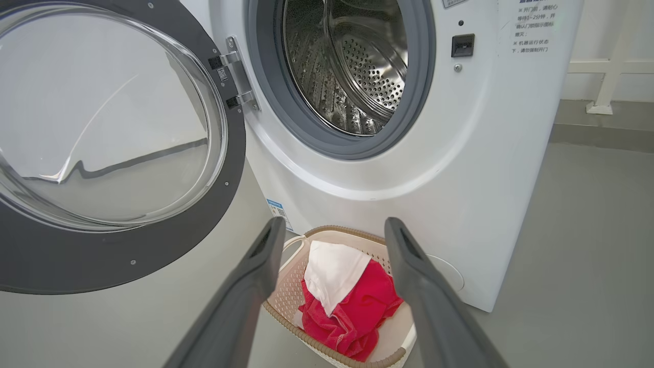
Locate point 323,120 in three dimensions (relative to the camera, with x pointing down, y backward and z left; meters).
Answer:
(-0.131, -0.533, 0.004)

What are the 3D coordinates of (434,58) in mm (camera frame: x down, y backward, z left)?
(-144, -287, -126)

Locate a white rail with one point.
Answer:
[608,66]

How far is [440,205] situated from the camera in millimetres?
372

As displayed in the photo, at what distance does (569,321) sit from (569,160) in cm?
55.1

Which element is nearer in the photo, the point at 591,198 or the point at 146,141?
the point at 146,141

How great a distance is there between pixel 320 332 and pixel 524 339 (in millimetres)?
349

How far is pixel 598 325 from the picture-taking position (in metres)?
0.397

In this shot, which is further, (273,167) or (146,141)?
(273,167)

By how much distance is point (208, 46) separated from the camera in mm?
439

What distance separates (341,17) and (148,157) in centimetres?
51.9

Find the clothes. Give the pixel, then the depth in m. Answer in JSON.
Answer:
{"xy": [358, 312], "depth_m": 0.437}

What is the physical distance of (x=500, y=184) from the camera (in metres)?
0.300

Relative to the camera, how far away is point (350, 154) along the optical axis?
448 mm

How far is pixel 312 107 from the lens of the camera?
0.539 m

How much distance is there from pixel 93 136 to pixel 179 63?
0.175 m

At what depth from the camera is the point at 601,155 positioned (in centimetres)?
72.5

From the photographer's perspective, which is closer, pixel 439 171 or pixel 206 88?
pixel 439 171

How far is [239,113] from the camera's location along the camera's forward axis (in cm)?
51.3
